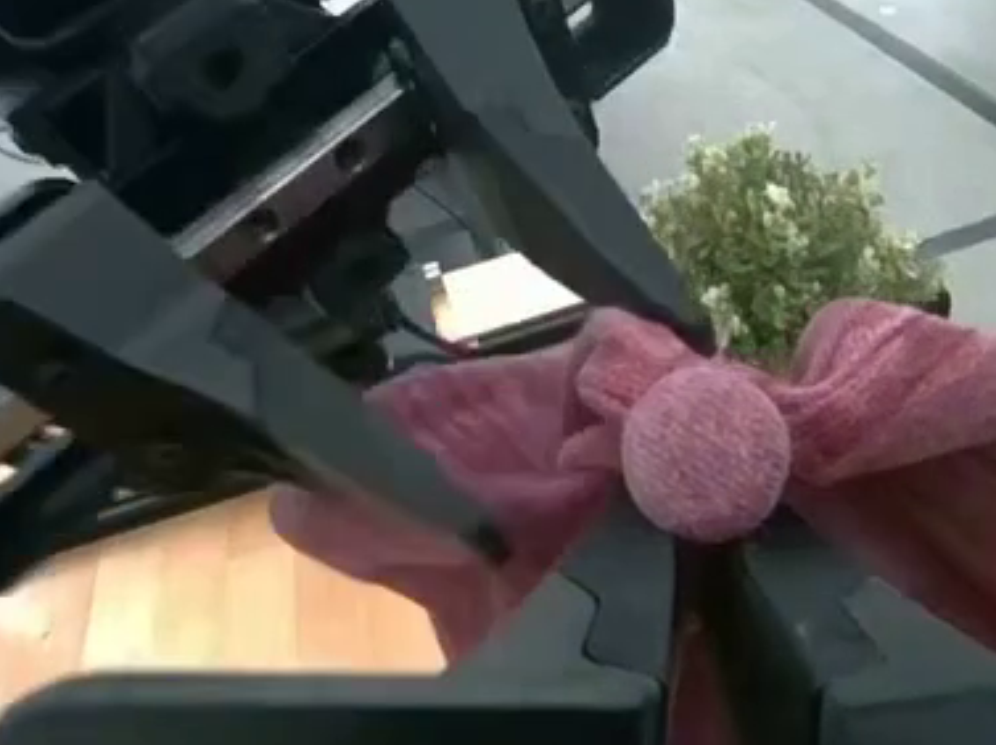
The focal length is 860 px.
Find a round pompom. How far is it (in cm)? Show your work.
Position in the image: (704, 450)
Edge pixels: (646, 391), (768, 513)
Span in the image = √((768 − 646)² + (513 − 391)²) = 173 px
Actual span ≈ 1.8 cm
Distance = focal length × actual span / span in the image = 860 × 1.8 / 173 = 8.9 cm
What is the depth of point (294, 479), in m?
0.135
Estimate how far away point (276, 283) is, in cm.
17.5
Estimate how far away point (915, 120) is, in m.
2.369
